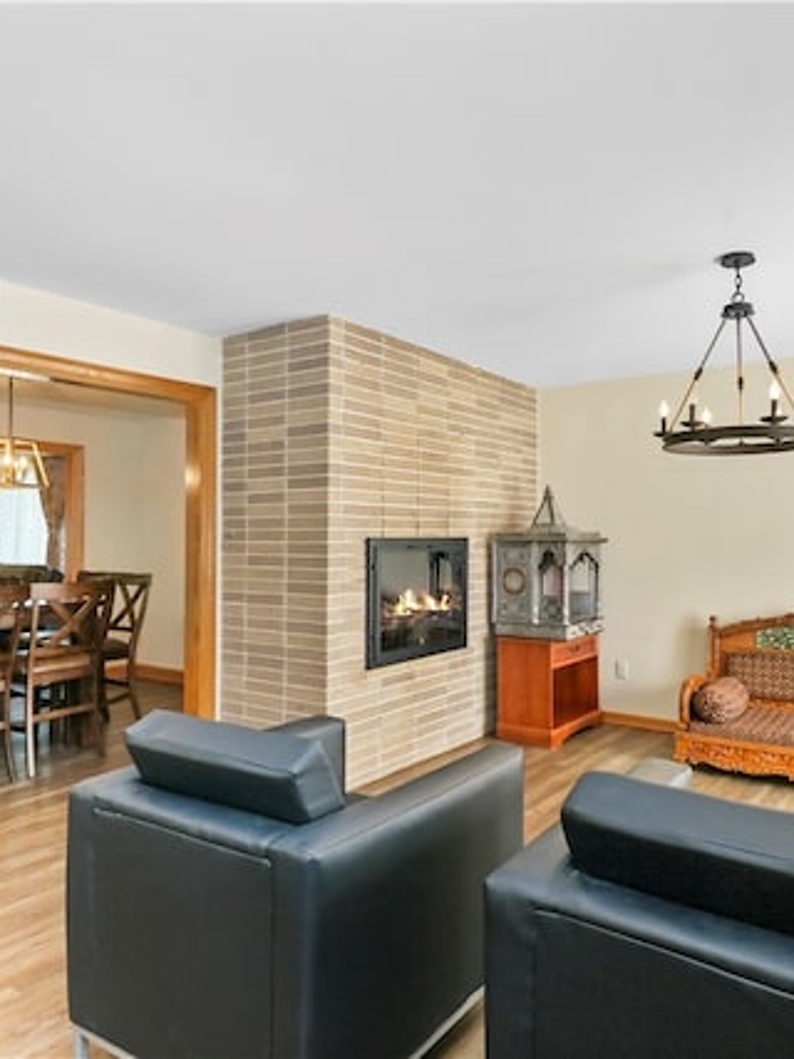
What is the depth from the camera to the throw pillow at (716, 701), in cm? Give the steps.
Edges: (690, 700), (749, 700)
Physical size across the line of sight ≈ 33.1 cm
Size in the image = 749 - 690 = 59 px
Focal length ≈ 740 px
Depth = focal length × physical size / size in the image = 740 × 33.1 / 59 = 415.2 cm
